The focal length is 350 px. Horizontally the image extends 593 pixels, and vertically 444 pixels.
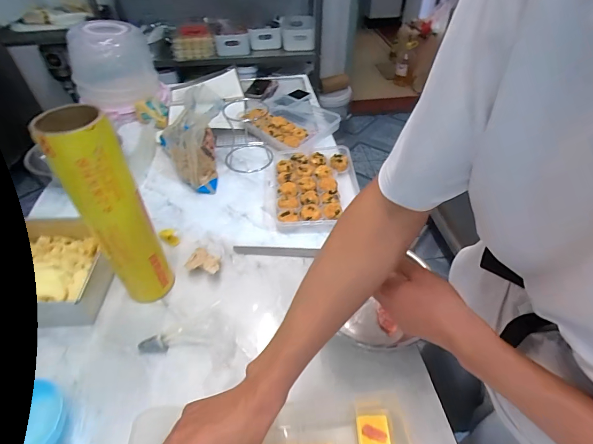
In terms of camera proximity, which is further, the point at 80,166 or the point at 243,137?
the point at 243,137

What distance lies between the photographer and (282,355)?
363mm

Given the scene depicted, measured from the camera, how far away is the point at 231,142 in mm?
1067

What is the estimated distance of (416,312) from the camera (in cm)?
39.7

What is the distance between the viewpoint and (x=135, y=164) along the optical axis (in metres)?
0.943

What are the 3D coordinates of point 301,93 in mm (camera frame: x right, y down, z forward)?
(17, -480, 1290)

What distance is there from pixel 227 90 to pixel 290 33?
0.936m

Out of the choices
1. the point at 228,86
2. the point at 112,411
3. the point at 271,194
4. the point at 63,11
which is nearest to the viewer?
the point at 112,411

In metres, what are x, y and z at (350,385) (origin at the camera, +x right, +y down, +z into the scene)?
(0.086, 0.263, 0.555)

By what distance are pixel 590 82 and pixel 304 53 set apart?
6.581 ft

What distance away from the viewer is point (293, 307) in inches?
15.36

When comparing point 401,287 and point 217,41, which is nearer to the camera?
point 401,287

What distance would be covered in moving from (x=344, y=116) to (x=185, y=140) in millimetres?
1738

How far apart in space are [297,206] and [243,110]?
0.474 metres

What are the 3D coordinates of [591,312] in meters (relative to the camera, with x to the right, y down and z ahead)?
(0.228, 0.071, 0.268)

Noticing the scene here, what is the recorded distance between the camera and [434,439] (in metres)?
0.492

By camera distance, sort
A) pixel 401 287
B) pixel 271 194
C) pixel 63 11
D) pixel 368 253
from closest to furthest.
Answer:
pixel 368 253 → pixel 401 287 → pixel 271 194 → pixel 63 11

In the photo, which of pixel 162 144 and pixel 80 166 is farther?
pixel 162 144

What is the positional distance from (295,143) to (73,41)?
2.386 feet

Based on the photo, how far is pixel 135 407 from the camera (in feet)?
1.715

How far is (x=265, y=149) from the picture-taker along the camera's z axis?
1041 millimetres

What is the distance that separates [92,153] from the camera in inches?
17.66

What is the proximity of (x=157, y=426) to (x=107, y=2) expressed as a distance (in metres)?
2.094
